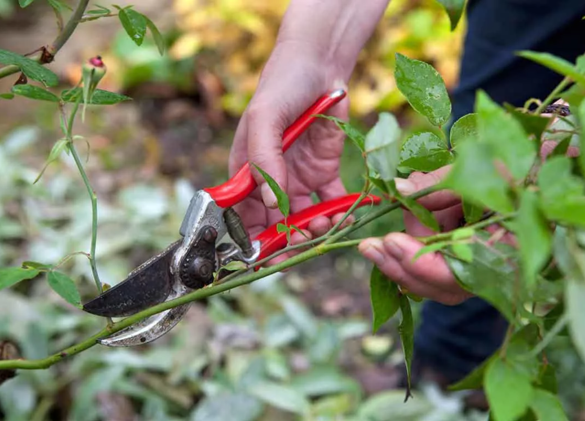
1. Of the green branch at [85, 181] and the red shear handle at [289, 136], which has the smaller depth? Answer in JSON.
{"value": "green branch"}
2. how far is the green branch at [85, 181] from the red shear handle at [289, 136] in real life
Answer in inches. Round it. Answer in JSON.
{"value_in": 8}
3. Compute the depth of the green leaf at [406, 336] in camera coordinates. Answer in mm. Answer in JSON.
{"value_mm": 619}
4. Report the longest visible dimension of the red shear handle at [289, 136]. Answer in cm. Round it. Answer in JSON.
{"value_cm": 12}
